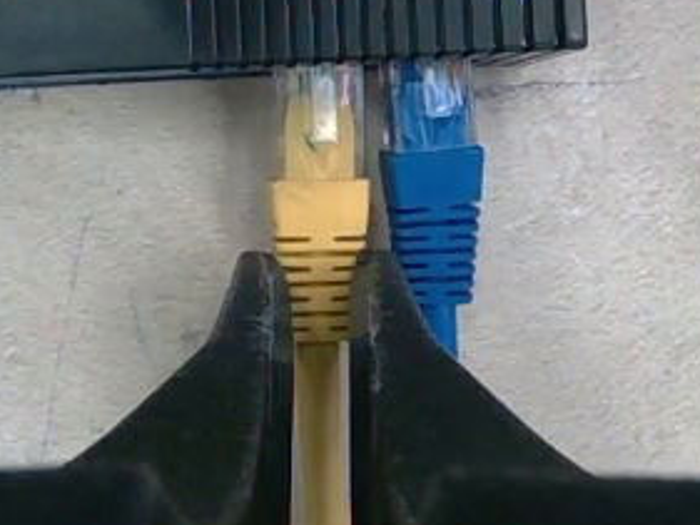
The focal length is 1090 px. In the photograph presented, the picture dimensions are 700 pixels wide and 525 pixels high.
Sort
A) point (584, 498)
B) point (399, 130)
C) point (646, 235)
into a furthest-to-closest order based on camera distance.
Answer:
1. point (646, 235)
2. point (399, 130)
3. point (584, 498)

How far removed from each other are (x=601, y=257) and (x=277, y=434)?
93 millimetres

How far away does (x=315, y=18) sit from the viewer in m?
0.133

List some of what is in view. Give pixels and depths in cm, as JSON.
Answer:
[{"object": "yellow plug", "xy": [320, 200], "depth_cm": 14.0}, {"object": "blue plug", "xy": [432, 200], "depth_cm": 14.5}]

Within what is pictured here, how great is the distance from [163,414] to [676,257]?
10.6 centimetres

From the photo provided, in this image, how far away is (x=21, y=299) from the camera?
0.512ft

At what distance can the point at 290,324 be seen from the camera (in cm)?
11.4

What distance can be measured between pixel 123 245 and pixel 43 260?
11 millimetres

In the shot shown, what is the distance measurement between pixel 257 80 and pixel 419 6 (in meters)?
0.033

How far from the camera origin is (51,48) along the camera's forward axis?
0.127 m

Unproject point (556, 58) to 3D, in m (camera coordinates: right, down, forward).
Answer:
(0.032, -0.031, 0.164)

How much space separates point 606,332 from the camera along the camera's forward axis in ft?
0.562

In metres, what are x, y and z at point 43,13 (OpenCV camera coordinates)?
(-0.037, -0.030, 0.126)

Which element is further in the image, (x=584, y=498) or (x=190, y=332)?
(x=190, y=332)

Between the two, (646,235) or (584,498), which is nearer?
(584,498)

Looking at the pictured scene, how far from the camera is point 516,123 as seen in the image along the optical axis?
16.5cm

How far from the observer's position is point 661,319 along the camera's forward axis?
173 mm

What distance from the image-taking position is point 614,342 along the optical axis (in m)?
0.172
